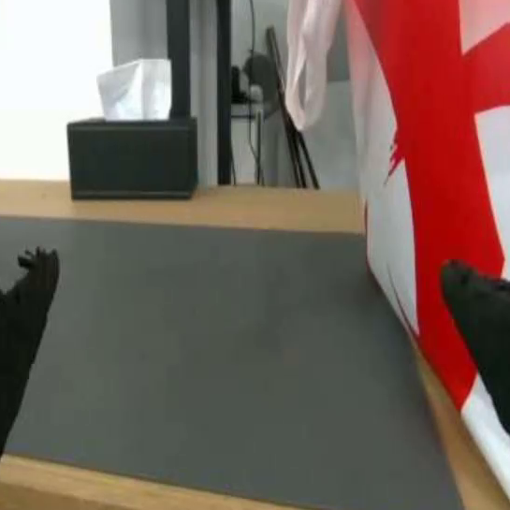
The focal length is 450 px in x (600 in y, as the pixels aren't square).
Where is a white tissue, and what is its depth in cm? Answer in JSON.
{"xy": [135, 90], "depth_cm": 76.7}
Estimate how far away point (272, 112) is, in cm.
242.1
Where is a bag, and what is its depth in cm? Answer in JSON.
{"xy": [503, 48], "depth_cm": 17.5}
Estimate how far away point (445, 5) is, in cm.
20.0
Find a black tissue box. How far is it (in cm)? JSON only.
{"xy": [120, 160], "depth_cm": 73.7}
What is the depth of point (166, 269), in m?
0.48
